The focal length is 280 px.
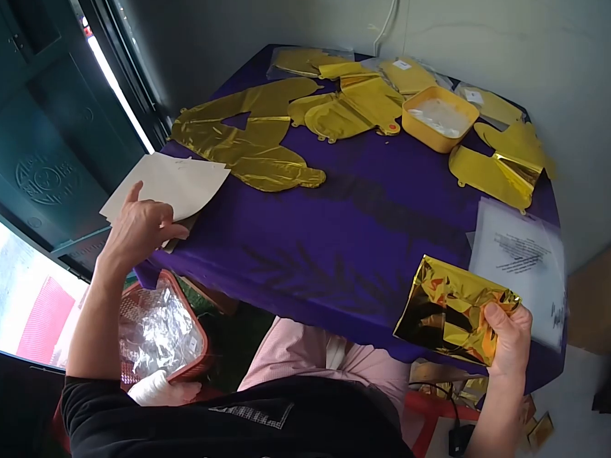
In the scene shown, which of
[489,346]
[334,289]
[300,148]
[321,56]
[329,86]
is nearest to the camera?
[489,346]

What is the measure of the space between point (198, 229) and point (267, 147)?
0.692ft

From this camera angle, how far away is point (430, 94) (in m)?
0.562

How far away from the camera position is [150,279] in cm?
63.3

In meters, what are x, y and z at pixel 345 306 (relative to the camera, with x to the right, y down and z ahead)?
(0.056, 0.106, 0.376)

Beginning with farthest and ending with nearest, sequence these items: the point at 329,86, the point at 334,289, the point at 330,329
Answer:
the point at 329,86 > the point at 330,329 > the point at 334,289

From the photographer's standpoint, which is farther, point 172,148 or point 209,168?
point 172,148

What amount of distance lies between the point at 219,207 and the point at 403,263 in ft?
1.036

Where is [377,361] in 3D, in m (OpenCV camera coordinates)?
(0.160, 0.283, 0.547)

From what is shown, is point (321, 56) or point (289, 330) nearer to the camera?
point (289, 330)

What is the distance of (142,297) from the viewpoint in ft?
3.035

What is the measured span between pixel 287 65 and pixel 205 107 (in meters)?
0.271

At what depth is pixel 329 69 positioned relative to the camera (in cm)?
67.5

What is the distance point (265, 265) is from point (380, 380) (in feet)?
1.115

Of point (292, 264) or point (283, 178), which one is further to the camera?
point (283, 178)

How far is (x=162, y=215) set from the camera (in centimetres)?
33.4

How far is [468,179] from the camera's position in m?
0.487

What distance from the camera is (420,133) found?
517mm

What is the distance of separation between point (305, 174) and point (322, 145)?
0.292ft

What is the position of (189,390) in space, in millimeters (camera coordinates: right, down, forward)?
(-411, 582, 829)

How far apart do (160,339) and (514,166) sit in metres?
1.215

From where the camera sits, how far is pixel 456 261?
0.404m

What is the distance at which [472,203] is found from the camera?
18.01 inches
